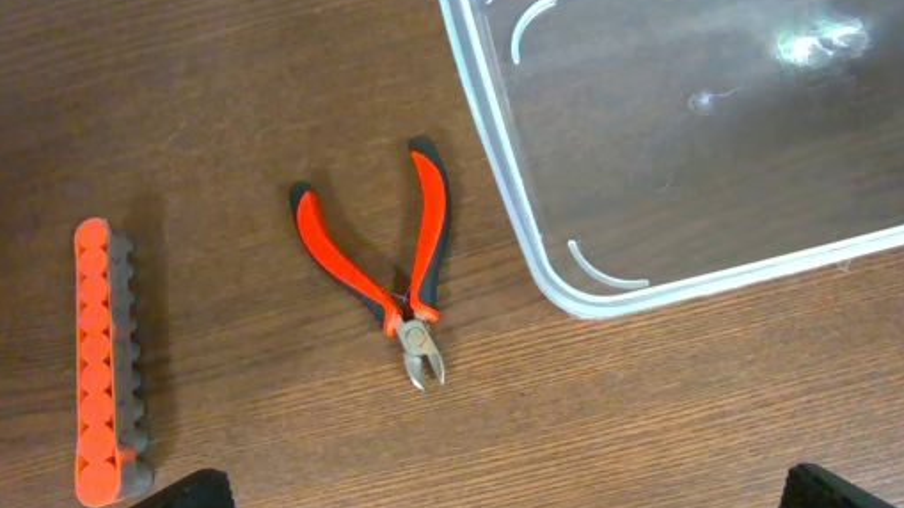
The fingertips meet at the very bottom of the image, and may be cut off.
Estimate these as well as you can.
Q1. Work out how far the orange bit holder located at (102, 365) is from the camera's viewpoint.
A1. ~237 millimetres.

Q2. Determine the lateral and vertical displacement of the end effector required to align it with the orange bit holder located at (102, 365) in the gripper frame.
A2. 169 millimetres to the left; 58 millimetres down.

